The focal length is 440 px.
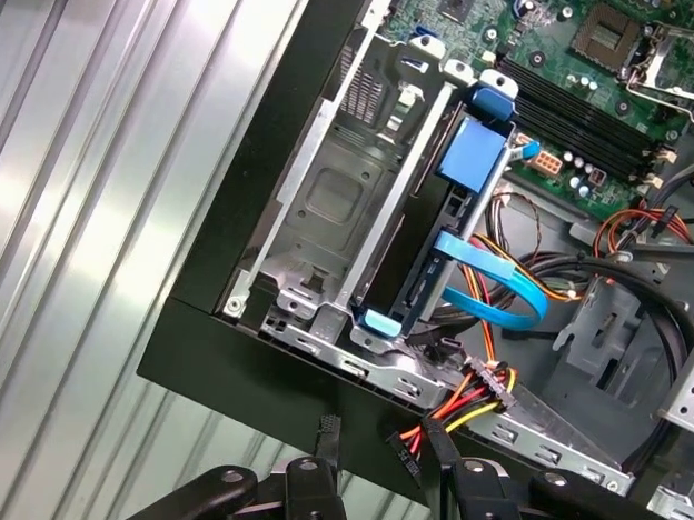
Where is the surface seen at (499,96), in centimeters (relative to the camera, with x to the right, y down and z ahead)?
(6.2, -6.7, 17.9)

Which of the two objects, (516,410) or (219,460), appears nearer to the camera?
(516,410)

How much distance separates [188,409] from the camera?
35.3cm

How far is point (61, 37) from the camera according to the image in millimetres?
329

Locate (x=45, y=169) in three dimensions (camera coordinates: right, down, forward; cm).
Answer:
(-23.1, -6.9, 33.6)

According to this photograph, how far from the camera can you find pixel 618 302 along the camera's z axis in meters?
0.293

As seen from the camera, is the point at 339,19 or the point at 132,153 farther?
the point at 132,153

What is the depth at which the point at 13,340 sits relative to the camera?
345 millimetres

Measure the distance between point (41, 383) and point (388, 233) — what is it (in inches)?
12.77

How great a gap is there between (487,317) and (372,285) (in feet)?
0.250

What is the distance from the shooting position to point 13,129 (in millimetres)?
333

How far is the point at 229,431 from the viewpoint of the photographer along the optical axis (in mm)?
355

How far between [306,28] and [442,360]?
0.717ft

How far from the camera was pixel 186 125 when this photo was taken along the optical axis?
338mm

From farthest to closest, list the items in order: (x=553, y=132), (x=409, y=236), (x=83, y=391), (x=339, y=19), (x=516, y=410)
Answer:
(x=83, y=391)
(x=553, y=132)
(x=516, y=410)
(x=409, y=236)
(x=339, y=19)

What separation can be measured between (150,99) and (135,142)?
0.115 ft

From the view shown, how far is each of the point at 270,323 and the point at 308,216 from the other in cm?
16.7

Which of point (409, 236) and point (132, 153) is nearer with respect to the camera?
point (409, 236)

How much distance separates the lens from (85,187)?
0.339 m

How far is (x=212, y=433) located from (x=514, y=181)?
12.29 inches

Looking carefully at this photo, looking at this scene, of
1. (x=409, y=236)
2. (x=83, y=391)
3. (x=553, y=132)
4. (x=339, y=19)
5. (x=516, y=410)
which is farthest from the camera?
(x=83, y=391)

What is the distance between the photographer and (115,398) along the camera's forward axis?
0.351 meters

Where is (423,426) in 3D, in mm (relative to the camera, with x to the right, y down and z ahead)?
(25, 54, 141)
